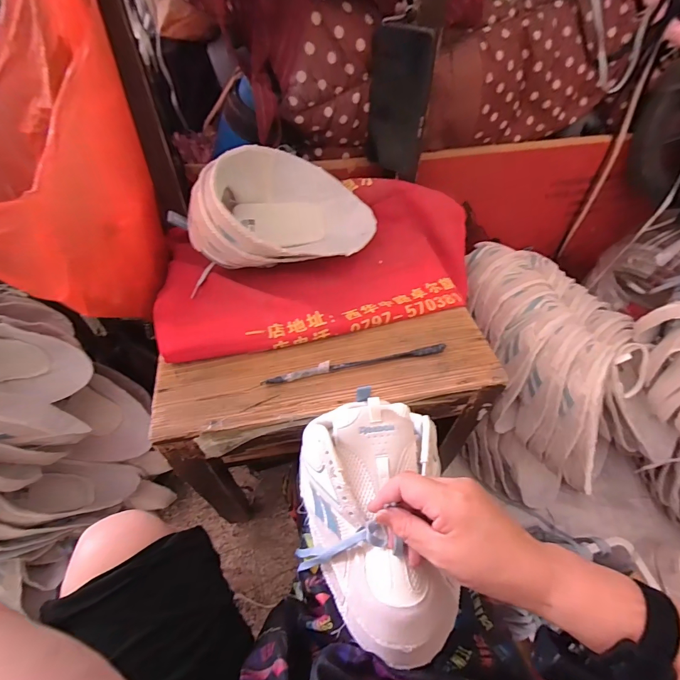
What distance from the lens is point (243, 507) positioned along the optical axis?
26.45 inches

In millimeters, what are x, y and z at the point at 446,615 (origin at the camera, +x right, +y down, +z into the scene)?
(96, 250, 323)

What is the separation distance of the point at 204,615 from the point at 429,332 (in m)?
0.405

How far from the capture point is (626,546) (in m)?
0.643

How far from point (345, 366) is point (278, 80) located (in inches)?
14.23

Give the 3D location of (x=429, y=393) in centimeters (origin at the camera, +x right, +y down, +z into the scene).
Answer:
(10.9, 6.8, 46.7)

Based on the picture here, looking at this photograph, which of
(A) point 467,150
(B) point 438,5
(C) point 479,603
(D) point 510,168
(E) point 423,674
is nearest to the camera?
(E) point 423,674

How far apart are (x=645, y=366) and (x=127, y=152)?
880 millimetres

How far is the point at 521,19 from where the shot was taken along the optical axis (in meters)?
0.598

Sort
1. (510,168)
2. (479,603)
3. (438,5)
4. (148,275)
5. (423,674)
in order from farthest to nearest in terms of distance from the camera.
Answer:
(510,168), (148,275), (438,5), (479,603), (423,674)

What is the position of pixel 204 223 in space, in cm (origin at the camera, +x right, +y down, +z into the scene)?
(-16.8, -14.1, 48.7)

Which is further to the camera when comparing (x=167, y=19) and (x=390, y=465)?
(x=167, y=19)

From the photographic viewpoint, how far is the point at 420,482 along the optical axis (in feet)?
0.962

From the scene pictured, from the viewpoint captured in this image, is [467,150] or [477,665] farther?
[467,150]

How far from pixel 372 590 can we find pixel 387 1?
61.7 centimetres

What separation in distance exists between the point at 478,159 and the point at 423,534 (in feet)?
2.377

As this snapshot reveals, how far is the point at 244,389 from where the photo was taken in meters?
0.450

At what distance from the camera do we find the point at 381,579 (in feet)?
1.019

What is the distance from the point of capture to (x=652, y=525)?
31.14 inches

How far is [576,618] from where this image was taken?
0.245 meters

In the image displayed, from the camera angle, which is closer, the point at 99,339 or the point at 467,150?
the point at 467,150

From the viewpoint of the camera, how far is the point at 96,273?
50.0cm

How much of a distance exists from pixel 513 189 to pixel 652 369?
0.423 m
